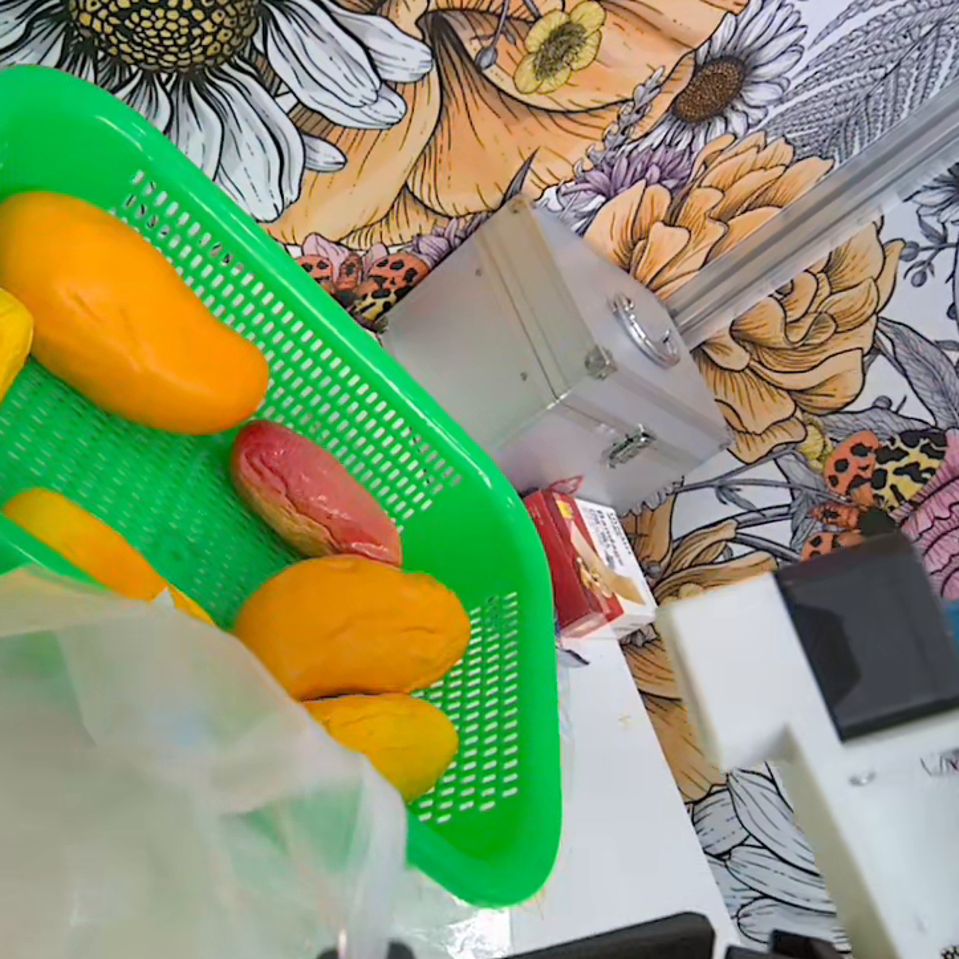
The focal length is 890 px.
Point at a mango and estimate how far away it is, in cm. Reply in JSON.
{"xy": [139, 348], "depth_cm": 42.9}
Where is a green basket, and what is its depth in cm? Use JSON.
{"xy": [33, 133], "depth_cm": 40.6}
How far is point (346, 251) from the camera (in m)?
0.674
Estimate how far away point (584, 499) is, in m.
0.787
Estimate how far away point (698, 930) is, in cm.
20.9
